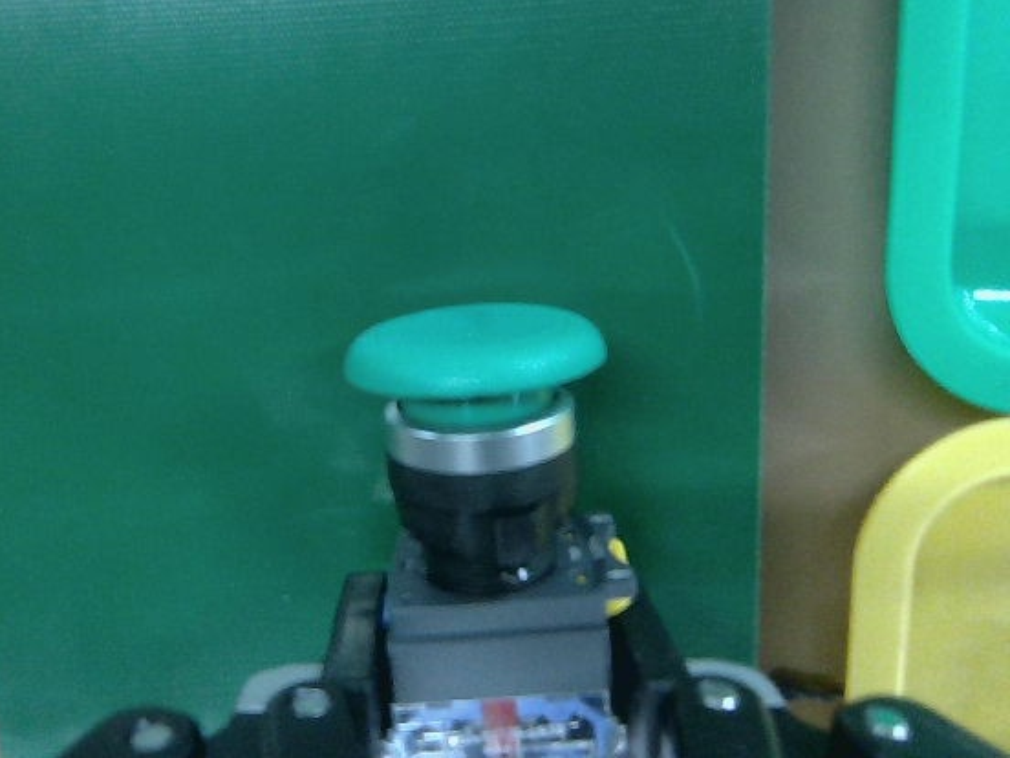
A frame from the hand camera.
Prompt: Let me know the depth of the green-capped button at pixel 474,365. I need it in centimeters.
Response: around 12.7cm

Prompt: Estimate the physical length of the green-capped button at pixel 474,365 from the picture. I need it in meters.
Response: around 0.042m

